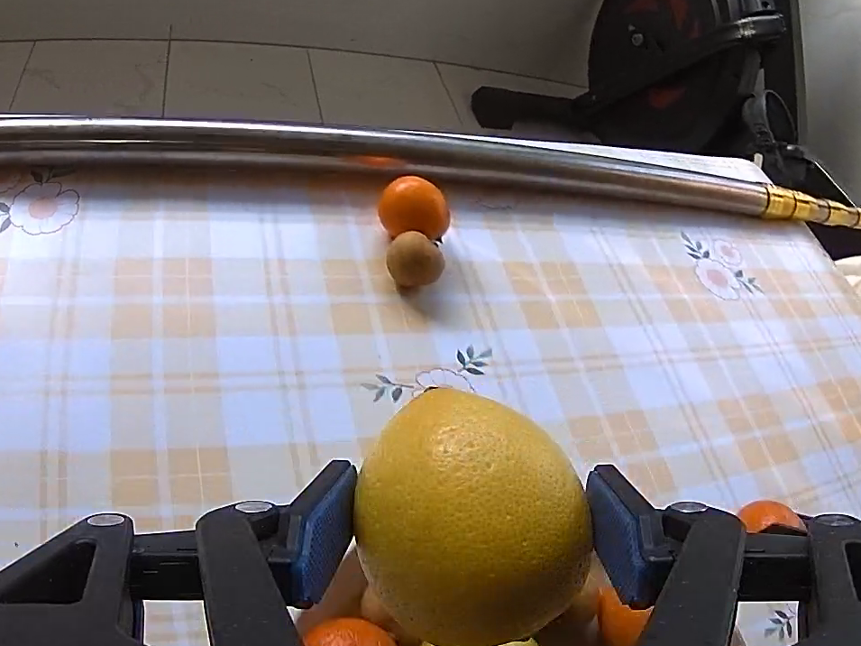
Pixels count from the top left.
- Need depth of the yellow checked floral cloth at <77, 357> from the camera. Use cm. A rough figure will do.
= 26
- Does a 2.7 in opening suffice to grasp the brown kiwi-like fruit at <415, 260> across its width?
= yep
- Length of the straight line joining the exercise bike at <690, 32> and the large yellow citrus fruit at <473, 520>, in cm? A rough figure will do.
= 122
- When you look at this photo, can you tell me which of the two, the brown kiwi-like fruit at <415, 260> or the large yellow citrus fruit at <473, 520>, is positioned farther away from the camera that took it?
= brown kiwi-like fruit
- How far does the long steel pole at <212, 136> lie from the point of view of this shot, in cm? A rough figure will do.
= 34
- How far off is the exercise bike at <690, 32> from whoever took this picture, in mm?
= 1129
